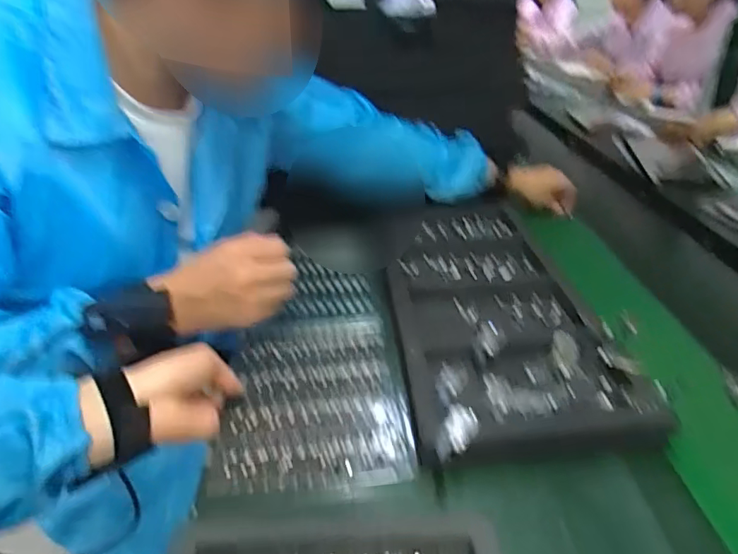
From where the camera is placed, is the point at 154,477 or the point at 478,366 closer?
the point at 478,366

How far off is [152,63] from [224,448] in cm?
44.0

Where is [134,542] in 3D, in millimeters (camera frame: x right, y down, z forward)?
(-271, 308, 619)

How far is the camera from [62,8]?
0.431m

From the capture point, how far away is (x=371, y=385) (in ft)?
1.732

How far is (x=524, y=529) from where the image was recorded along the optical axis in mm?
431

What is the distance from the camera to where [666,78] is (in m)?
1.907

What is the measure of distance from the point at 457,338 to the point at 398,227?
0.334 m

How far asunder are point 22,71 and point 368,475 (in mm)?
422

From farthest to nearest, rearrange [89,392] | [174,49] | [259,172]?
[259,172]
[174,49]
[89,392]

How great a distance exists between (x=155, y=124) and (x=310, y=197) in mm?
302

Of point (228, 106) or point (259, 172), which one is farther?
point (259, 172)

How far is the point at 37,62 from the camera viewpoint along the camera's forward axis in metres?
0.429

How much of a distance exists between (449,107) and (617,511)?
0.762 metres

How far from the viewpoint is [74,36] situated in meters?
0.442

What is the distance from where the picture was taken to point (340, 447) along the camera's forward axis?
1.502ft

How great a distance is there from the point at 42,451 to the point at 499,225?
0.664 metres

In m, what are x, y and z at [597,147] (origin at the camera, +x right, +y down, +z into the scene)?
(0.682, -0.386, 1.533)

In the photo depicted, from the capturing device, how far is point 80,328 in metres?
0.449

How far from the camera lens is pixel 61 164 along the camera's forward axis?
450 millimetres

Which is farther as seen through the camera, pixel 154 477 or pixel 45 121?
pixel 154 477

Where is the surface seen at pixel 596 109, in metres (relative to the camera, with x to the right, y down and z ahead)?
(0.877, -0.646, 1.983)

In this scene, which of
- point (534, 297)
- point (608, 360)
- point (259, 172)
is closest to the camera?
point (608, 360)
